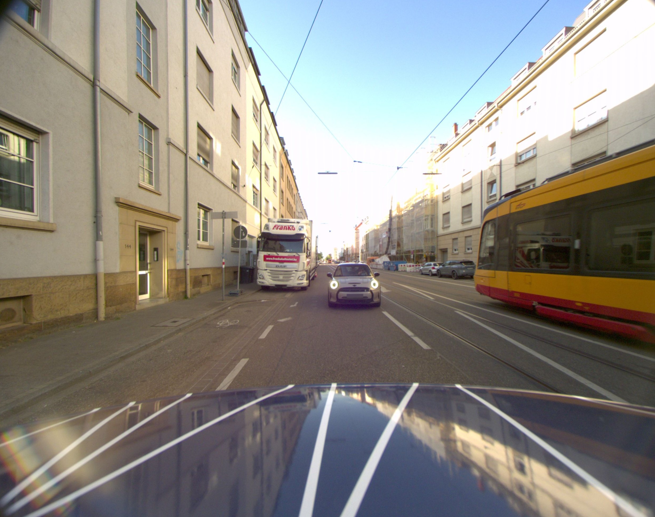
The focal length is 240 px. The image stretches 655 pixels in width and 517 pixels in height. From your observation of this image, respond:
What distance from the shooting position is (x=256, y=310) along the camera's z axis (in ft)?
26.9

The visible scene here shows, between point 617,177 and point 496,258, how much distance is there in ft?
12.4

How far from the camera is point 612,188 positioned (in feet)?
13.3

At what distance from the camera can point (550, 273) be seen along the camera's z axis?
5322 mm

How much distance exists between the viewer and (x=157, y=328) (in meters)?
5.80

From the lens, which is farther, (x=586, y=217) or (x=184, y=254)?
(x=184, y=254)

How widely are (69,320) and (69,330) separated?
8.3 inches

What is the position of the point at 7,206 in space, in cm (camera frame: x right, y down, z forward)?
(-588, -94, 465)

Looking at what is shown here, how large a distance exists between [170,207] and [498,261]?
430 inches

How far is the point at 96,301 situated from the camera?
5589 mm

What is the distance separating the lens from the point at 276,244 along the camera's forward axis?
38.9ft

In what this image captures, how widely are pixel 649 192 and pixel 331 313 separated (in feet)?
22.3

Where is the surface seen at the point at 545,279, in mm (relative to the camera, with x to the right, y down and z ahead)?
(4924, 464, 5276)

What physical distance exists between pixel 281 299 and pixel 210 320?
3796 millimetres

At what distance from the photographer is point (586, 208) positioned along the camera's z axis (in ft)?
14.5

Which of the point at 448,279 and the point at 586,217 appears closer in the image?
the point at 586,217

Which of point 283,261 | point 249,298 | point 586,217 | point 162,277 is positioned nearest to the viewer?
point 586,217

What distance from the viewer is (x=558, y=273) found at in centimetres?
520

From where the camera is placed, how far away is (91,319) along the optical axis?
5.58 m

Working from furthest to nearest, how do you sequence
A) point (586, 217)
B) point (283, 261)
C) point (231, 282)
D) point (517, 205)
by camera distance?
point (231, 282) > point (283, 261) > point (517, 205) > point (586, 217)

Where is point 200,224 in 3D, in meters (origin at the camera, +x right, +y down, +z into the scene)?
(-5.59, -1.48, 10.87)

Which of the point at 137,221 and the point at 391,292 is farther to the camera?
the point at 391,292

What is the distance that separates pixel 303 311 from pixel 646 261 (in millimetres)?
8209
